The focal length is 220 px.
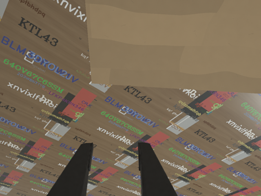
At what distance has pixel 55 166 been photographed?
1.849 feet

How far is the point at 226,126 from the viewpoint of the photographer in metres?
0.44

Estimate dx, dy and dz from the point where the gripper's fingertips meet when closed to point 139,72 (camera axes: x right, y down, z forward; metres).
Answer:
(0.025, -0.074, 0.202)

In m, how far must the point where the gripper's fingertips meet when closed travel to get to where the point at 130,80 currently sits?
0.22

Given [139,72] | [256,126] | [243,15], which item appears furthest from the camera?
[256,126]

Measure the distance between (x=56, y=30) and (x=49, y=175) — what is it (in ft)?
1.43

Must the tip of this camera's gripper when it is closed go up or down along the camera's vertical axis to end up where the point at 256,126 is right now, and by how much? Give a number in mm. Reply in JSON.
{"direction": "down", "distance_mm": 26}

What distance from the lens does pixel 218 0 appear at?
0.28 meters

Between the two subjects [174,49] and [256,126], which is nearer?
[174,49]

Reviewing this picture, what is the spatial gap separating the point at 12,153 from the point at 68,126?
191 mm

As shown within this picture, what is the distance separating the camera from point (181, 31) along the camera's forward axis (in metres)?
0.31

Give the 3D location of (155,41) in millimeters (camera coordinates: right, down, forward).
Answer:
(37, -82, 317)

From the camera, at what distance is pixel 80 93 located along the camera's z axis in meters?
0.39

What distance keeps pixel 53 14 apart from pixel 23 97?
0.581ft

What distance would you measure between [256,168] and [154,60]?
1.376 feet

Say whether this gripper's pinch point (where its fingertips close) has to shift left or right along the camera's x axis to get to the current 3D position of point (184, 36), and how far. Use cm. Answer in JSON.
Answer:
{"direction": "right", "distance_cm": 8.7}

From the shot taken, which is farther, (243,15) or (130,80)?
(130,80)

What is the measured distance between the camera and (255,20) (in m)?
0.29

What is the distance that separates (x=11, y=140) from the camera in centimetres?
49.2

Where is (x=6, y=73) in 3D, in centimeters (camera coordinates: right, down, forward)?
(-20.7, -4.0, 36.3)

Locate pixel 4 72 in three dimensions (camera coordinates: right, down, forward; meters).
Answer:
(-0.210, -0.042, 0.362)

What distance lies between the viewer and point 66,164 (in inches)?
21.76

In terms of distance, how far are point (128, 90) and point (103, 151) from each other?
0.648 feet

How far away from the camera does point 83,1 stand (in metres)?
0.28

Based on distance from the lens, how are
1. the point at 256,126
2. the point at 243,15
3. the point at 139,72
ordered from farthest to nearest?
1. the point at 256,126
2. the point at 139,72
3. the point at 243,15

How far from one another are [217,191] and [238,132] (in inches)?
10.63
